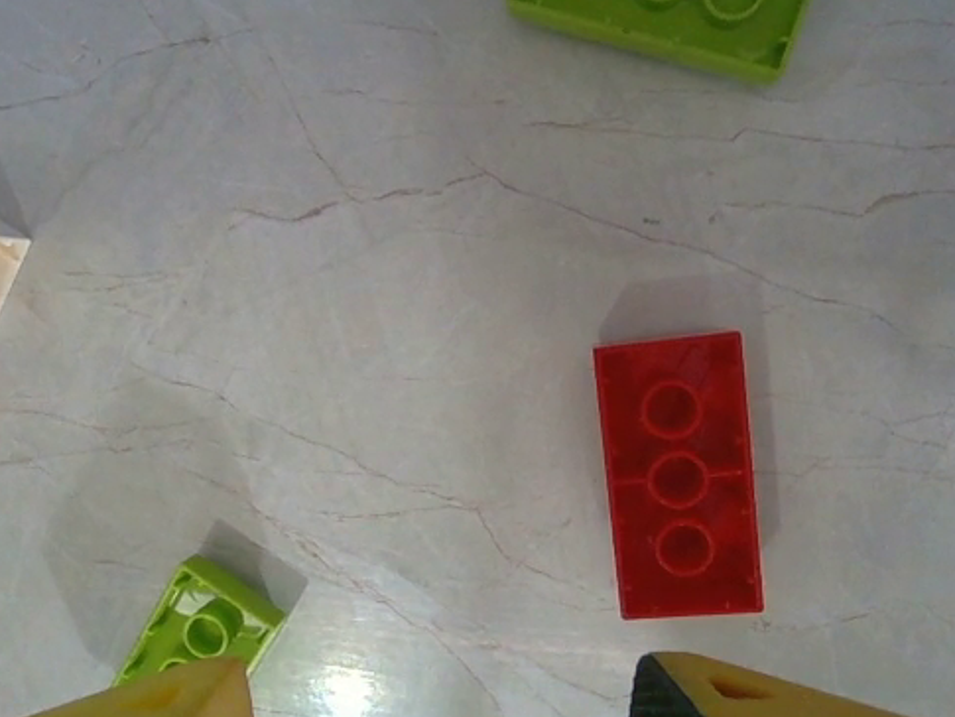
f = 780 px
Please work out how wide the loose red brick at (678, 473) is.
3.2 centimetres
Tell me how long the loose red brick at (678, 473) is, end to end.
6.3 centimetres
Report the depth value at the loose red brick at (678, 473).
17.6 centimetres
